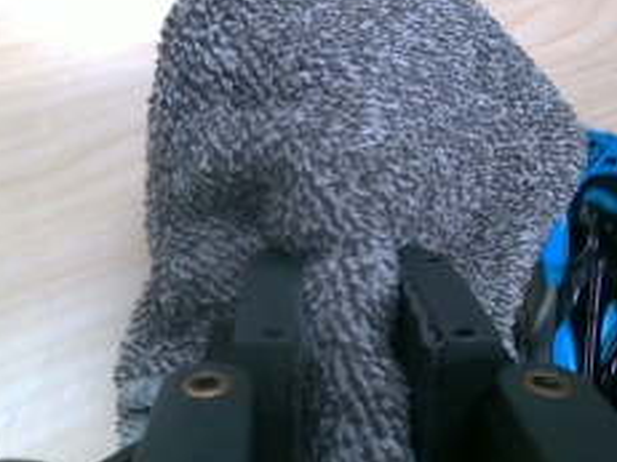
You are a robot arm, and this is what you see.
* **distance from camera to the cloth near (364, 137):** 8.8 cm
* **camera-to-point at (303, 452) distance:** 7.3 cm
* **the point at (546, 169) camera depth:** 10.7 cm
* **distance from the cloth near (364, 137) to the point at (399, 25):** 2.7 cm
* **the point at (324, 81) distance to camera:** 8.9 cm
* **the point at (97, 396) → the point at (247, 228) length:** 9.6 cm
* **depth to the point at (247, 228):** 8.6 cm
